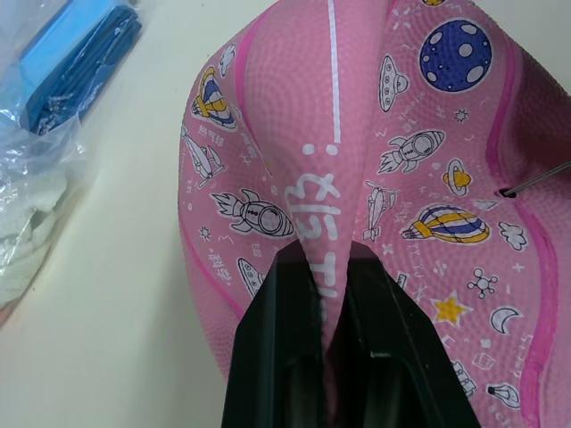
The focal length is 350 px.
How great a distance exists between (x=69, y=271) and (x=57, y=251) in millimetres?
29

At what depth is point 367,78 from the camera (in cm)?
7.1

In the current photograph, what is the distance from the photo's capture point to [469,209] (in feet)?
0.429

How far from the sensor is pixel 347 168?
65mm

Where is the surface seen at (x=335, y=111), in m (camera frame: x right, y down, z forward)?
(0.009, -0.019, 0.066)

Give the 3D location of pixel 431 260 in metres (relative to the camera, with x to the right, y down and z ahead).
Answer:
(0.047, 0.016, 0.113)

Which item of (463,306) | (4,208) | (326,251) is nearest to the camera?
(326,251)

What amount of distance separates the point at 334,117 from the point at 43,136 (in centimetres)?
37.4

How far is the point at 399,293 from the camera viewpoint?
0.211 ft

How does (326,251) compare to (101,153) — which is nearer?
(326,251)

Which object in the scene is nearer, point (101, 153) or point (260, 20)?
point (260, 20)

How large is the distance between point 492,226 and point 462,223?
1.1 cm

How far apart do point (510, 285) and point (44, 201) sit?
34.9 cm

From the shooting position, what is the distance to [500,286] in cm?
11.4

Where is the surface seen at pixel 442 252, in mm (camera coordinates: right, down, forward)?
(52, 13, 116)

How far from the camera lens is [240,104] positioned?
0.266 feet

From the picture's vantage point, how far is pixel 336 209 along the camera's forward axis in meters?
0.065

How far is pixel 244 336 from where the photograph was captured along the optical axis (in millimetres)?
60

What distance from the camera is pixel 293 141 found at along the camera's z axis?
0.066m

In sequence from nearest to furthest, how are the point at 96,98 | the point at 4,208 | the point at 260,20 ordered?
the point at 260,20, the point at 4,208, the point at 96,98

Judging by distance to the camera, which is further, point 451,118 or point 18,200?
point 18,200

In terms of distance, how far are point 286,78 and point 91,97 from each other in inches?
15.29
